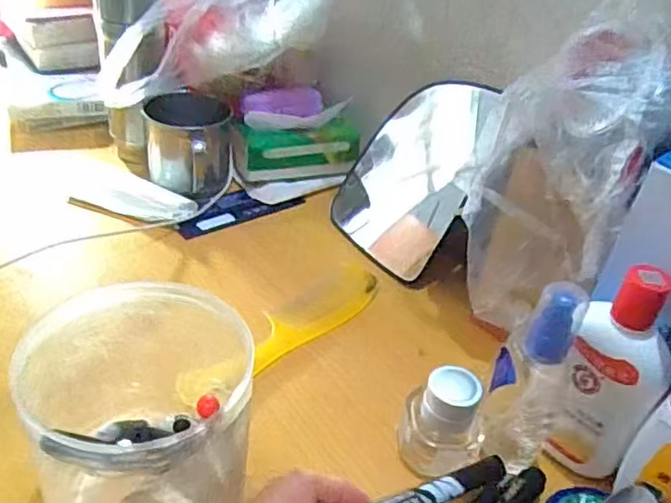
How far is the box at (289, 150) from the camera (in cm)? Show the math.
Opposite edges: (234, 153), (359, 147)
True size ≈ 13.6 cm
Size in the image = √((359 − 234)² + (153 − 147)²) = 125 px
Focal length ≈ 610 px
Depth = focal length × true size / size in the image = 610 × 13.6 / 125 = 66.4 cm
